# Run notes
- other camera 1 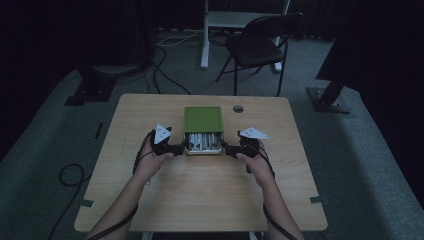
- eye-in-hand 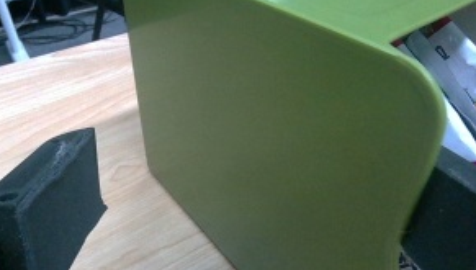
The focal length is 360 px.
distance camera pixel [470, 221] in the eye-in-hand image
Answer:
69 mm
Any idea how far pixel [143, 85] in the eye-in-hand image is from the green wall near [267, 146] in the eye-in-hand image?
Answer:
88 mm
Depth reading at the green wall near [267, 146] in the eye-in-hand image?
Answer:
110 mm
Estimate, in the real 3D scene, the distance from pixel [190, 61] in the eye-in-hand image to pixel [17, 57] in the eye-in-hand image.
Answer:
1682 mm
